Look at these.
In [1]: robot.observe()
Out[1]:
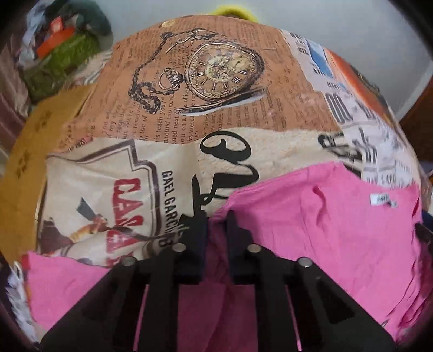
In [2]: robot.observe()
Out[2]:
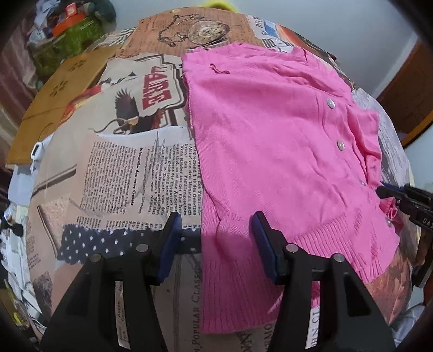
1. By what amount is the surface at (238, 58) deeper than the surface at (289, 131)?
3.2 inches, approximately.
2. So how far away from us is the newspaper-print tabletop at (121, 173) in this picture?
Depth: 5.8 inches.
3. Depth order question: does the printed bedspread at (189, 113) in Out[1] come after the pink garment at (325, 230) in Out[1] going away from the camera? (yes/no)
yes
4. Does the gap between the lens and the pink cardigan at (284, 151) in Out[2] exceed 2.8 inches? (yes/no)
yes
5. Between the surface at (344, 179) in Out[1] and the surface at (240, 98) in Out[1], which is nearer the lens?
Going with the surface at (344, 179) in Out[1].
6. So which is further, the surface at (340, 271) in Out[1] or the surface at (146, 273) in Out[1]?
The more distant is the surface at (340, 271) in Out[1].
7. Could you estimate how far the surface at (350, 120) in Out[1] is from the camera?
6.5 inches or so.
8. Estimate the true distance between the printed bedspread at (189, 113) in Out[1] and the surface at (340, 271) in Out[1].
Estimated: 9.8 inches.
